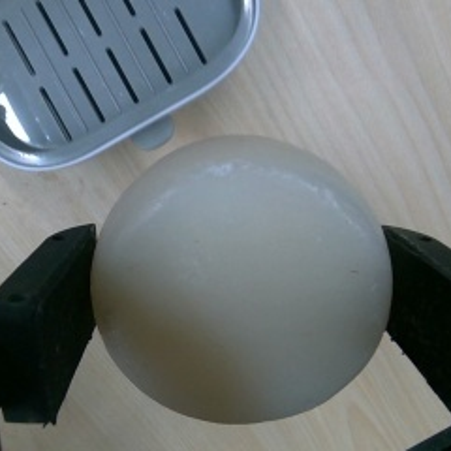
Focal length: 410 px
**Which one is more distant from the lens: the white ball or the grey soap dish?**
grey soap dish

**In this image, is the white ball narrower than 12 cm?**
yes

**Measure the white ball at (243,271) to the grey soap dish at (66,74), straight line. Measure in cm. Just the number.**
14.1

